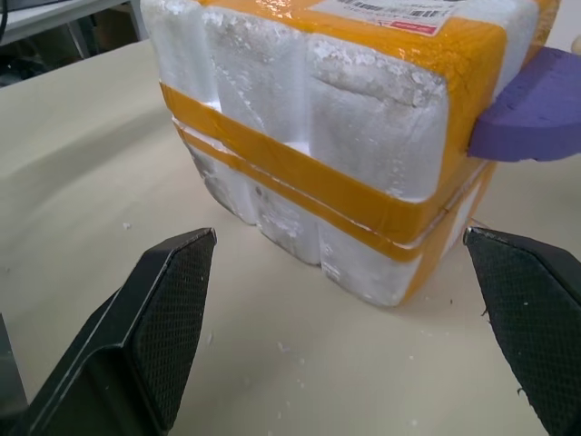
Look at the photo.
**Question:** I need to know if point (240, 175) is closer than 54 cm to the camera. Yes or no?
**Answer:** yes

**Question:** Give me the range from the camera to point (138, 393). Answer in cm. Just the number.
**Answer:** 6.2

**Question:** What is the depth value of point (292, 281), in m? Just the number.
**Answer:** 0.323

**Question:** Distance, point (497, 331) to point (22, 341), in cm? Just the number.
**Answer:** 36.2

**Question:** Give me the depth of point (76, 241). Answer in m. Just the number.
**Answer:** 0.374

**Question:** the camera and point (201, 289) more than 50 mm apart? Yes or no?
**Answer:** yes

